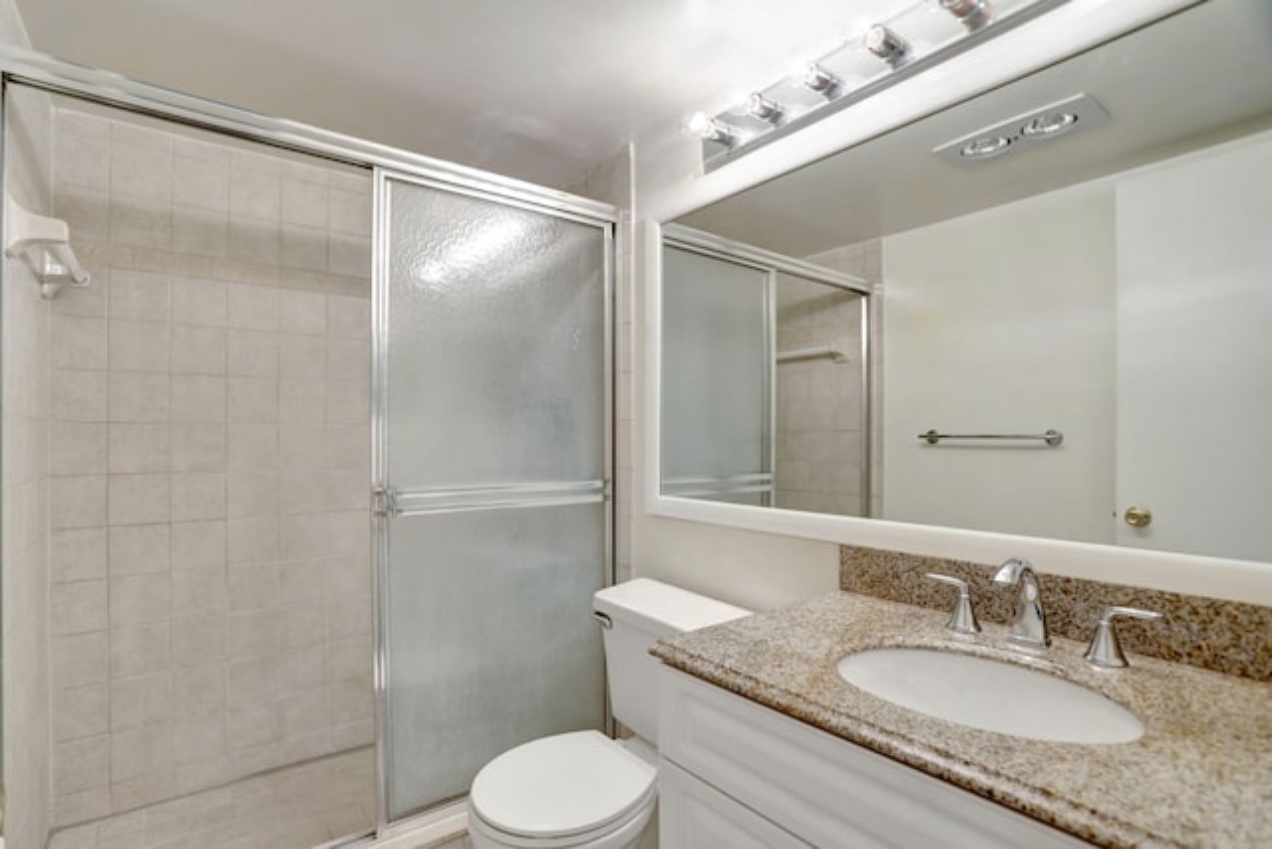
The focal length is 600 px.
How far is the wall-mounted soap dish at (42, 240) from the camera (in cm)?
139.3
